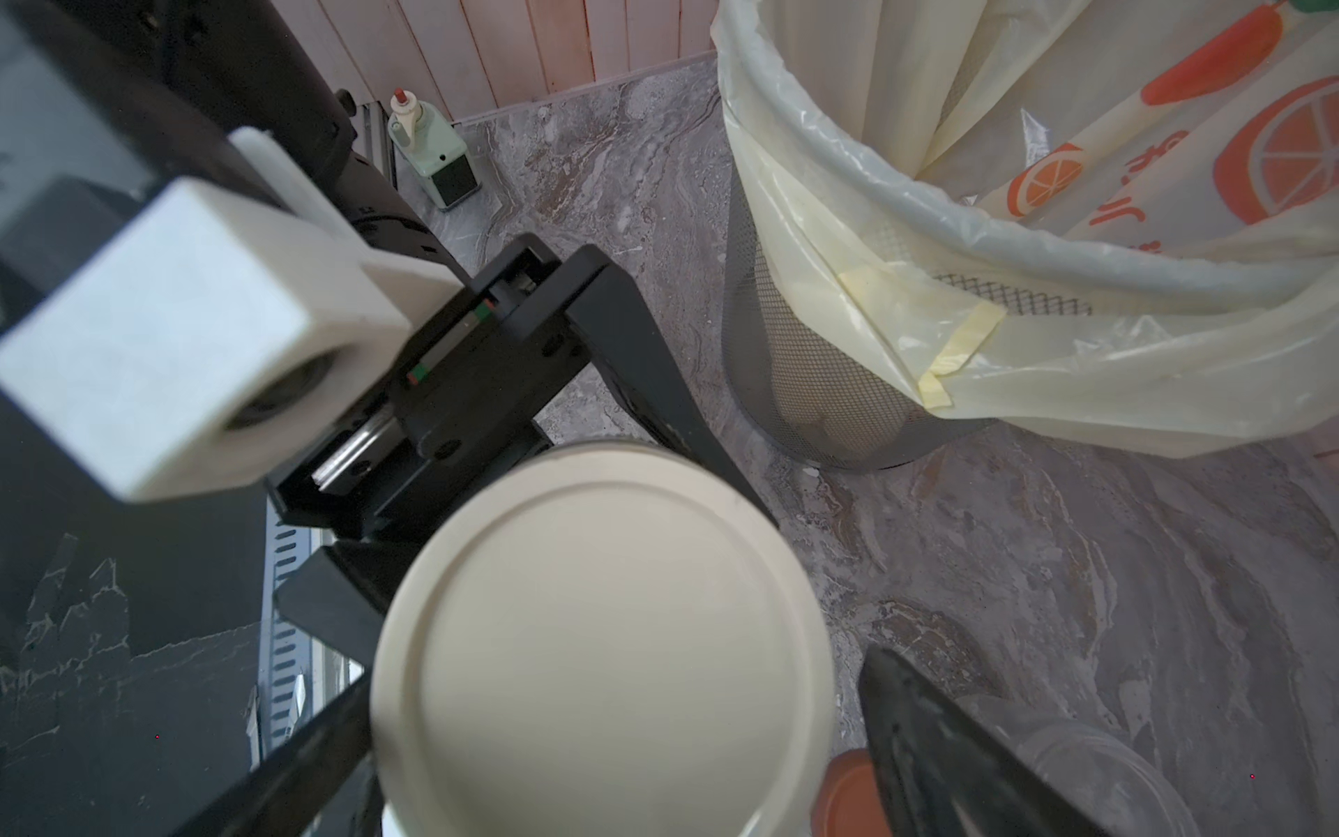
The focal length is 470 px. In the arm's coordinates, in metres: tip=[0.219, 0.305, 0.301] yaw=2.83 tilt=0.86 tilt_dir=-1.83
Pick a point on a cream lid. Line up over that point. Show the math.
Cream lid: pixel (601, 651)
Where the gripper would land: (645, 679)
Offset right in the image ≈ -0.007 m
Offset up in the image ≈ 0.006 m
Image right, in the arm's axes = (cos(yaw), sin(yaw)) = (cos(2.83), sin(2.83)) = (-0.952, 0.307)
Image up, in the arm's axes = (-sin(yaw), cos(yaw)) = (-0.307, -0.952)
Move = offset right × image right + offset up × image up = -0.007 × (-0.952, 0.307) + 0.006 × (-0.307, -0.952) = (0.005, -0.008) m
Target = tip + move = (0.219, 0.305) + (0.005, -0.008) = (0.224, 0.297) m
Length of the move = √(0.005² + (-0.008)²) = 0.009 m
Lined up to begin with (within 0.02 m)? 0.009 < 0.02, so yes
